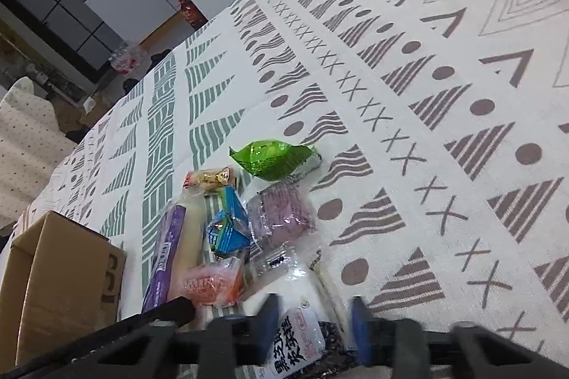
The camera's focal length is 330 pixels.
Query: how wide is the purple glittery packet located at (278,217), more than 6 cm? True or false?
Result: false
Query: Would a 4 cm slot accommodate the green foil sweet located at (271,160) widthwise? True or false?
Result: true
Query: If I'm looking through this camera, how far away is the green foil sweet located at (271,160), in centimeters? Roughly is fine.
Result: Roughly 22 cm.
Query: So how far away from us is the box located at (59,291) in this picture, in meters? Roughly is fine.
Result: Estimated at 0.22 m.
